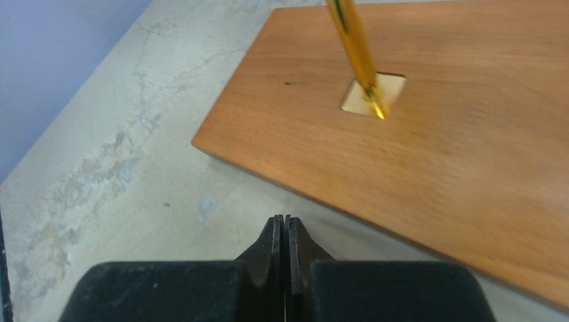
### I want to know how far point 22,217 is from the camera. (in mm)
Around 314mm.

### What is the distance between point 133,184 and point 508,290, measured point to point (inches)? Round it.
Around 10in.

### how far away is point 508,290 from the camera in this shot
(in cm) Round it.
Around 10cm.

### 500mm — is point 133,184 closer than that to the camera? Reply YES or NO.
YES.

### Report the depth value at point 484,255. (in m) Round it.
Around 0.10m.

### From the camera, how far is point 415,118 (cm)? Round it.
Around 13cm.

